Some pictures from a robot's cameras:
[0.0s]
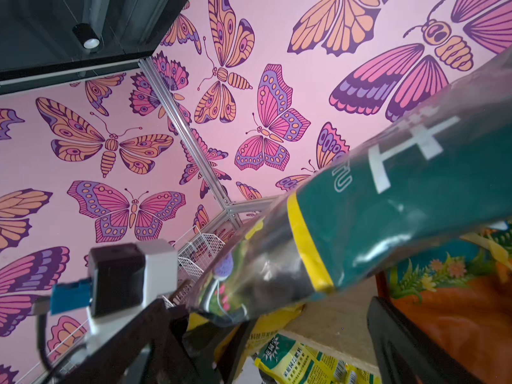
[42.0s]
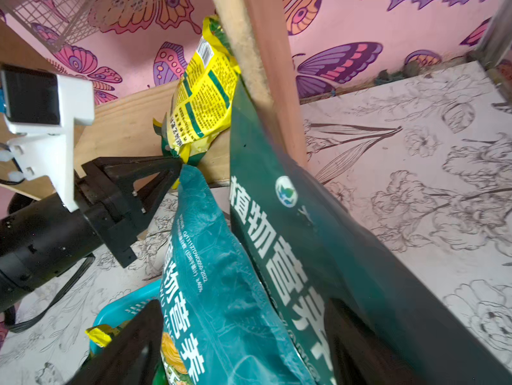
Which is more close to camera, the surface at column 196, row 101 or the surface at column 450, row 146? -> I'd say the surface at column 196, row 101.
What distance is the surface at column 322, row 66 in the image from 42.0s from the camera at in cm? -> It's roughly 49.9 centimeters from the lens.
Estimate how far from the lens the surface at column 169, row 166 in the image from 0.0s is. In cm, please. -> About 76.3 centimeters from the camera.
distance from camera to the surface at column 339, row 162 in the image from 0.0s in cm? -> Somewhere near 10.8 centimeters.
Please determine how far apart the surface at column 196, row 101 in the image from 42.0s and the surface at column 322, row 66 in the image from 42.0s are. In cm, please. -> Looks like 40.0 centimeters.
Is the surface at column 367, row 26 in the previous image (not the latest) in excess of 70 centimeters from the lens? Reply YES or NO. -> NO
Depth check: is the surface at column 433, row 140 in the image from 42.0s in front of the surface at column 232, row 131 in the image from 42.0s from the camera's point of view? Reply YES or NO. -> NO
